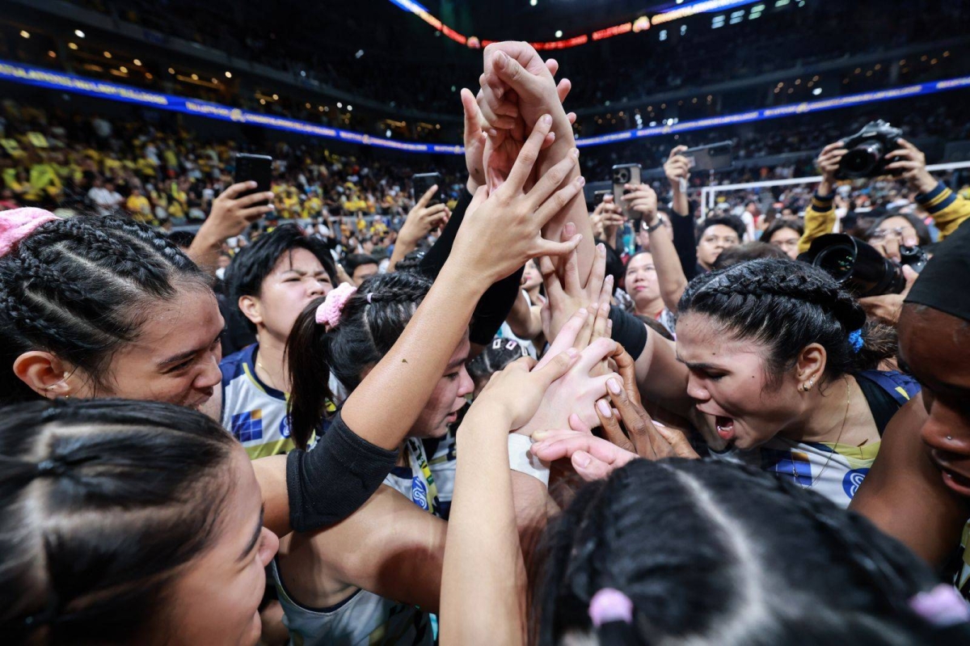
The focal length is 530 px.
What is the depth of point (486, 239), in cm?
56.7
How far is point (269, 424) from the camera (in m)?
1.00
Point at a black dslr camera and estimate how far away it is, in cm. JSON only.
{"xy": [862, 263], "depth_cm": 93.5}
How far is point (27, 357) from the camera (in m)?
0.57
